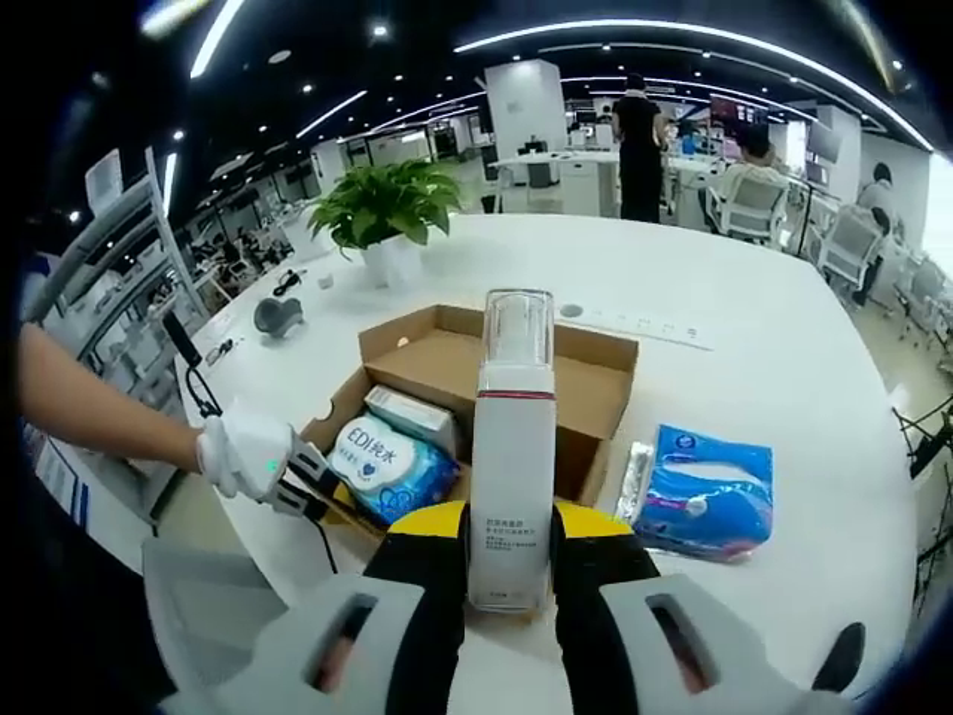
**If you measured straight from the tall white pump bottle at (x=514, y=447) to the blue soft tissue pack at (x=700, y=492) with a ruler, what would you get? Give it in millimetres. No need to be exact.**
approximately 202 millimetres

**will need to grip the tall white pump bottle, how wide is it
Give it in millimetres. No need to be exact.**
approximately 27 millimetres

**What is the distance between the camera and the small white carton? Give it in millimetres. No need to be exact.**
approximately 320 millimetres

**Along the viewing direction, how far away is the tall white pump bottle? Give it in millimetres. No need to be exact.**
approximately 100 millimetres

